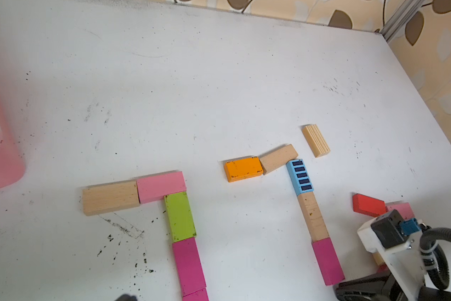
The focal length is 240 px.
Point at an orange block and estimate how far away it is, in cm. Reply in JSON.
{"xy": [243, 169], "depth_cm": 37.1}
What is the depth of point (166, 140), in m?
0.365
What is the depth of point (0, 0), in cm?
37.4
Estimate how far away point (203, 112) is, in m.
0.409
